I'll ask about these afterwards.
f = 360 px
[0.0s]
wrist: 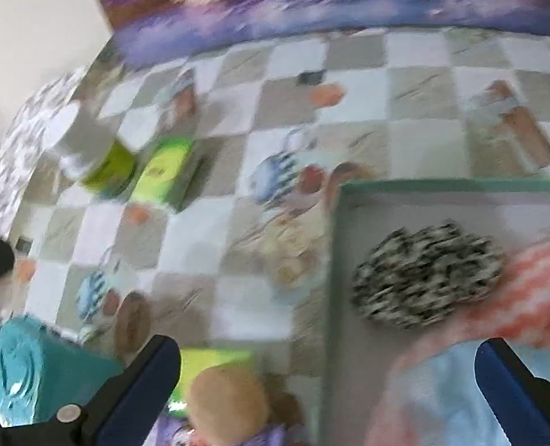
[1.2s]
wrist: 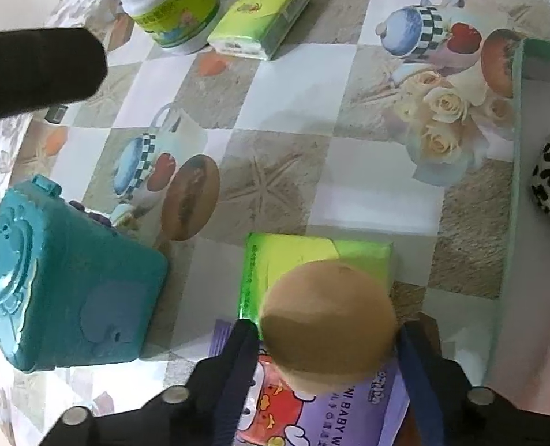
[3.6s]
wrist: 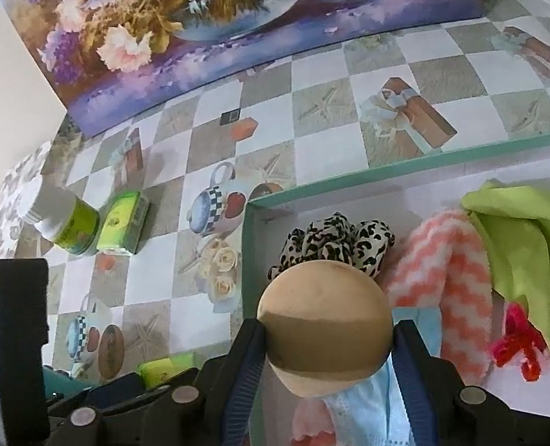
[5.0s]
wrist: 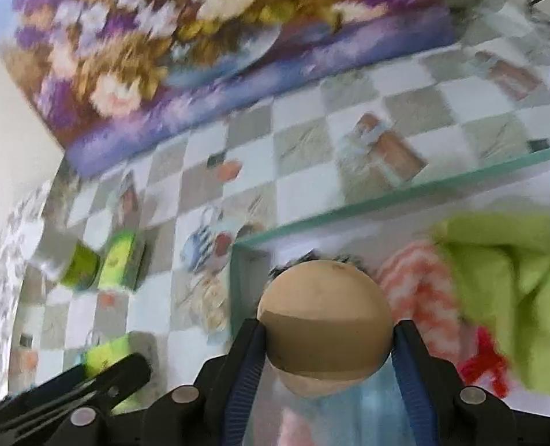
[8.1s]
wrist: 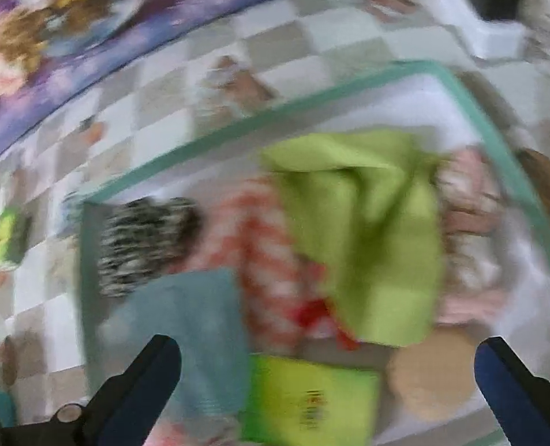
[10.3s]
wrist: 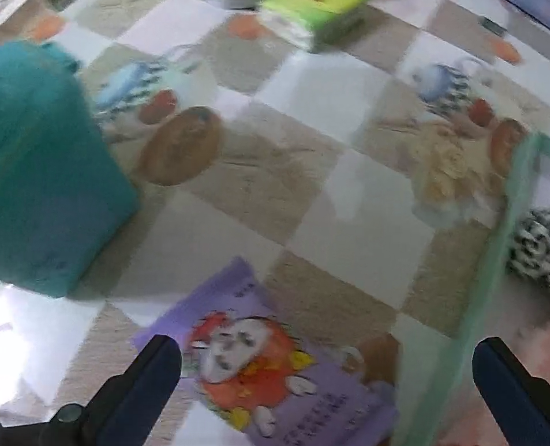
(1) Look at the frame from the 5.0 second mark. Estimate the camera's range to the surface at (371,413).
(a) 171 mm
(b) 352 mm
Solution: (a) 171 mm
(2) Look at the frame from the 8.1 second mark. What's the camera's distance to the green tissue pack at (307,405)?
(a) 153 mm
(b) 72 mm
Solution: (a) 153 mm
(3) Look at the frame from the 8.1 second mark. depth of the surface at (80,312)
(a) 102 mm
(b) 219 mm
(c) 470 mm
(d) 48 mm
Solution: (b) 219 mm
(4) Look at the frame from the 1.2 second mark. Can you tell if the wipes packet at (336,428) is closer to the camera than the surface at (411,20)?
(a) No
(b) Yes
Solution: (b) Yes
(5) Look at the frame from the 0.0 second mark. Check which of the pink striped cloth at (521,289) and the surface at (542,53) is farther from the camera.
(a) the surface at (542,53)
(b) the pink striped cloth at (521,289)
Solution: (a) the surface at (542,53)
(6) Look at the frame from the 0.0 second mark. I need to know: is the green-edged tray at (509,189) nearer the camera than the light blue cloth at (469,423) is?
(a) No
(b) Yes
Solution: (a) No
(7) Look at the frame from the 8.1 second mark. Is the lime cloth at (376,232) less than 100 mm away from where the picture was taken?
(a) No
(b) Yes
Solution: (a) No
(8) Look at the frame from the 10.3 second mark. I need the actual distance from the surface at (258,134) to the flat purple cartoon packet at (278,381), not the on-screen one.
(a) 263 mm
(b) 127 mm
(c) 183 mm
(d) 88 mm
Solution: (b) 127 mm
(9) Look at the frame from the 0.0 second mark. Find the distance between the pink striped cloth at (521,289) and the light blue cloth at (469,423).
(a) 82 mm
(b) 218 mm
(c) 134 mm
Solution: (a) 82 mm
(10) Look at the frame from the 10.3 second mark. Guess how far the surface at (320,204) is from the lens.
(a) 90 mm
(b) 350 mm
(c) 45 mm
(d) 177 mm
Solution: (d) 177 mm
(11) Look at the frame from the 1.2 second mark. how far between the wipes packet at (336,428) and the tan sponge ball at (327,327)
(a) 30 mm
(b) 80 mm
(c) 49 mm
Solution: (c) 49 mm
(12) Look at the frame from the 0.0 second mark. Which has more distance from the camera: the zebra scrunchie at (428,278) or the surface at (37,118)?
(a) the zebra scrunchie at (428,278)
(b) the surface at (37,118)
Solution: (b) the surface at (37,118)
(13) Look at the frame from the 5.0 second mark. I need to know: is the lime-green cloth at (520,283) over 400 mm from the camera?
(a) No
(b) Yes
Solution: (a) No
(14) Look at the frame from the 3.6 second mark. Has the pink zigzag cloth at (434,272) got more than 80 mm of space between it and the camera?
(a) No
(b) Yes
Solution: (b) Yes
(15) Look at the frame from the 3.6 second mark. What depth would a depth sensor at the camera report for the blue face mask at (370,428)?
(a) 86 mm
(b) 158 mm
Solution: (b) 158 mm
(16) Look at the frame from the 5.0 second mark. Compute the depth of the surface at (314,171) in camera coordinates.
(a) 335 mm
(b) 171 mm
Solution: (a) 335 mm
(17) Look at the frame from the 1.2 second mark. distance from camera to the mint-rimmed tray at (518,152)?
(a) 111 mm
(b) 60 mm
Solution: (a) 111 mm
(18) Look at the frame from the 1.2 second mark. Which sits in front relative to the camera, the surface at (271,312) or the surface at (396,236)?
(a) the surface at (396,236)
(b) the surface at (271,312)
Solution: (b) the surface at (271,312)
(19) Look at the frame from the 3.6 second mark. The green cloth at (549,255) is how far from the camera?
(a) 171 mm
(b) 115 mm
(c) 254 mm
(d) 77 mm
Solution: (a) 171 mm
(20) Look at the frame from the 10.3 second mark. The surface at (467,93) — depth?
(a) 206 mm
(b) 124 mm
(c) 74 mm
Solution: (a) 206 mm
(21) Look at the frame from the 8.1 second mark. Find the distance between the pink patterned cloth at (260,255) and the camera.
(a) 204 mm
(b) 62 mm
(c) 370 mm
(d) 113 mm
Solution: (a) 204 mm
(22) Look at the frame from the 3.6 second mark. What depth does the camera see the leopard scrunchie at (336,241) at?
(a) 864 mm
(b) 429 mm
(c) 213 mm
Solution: (c) 213 mm
